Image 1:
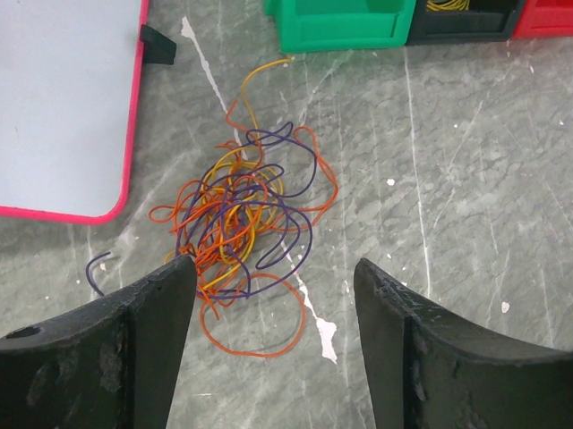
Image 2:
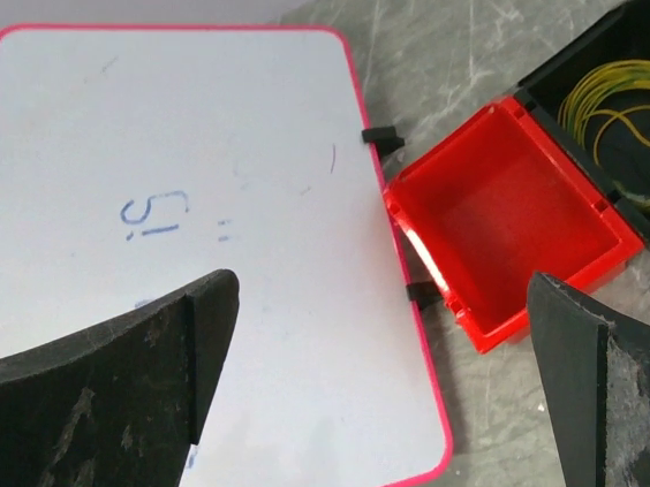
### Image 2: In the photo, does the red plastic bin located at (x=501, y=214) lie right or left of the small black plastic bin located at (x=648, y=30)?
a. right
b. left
b

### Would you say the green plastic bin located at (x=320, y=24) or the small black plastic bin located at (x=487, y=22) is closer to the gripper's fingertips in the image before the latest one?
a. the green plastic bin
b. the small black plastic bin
a

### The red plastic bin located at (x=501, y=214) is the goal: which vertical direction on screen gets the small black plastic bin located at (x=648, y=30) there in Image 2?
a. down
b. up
a

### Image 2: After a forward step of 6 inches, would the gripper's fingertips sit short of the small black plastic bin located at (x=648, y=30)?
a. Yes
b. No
a

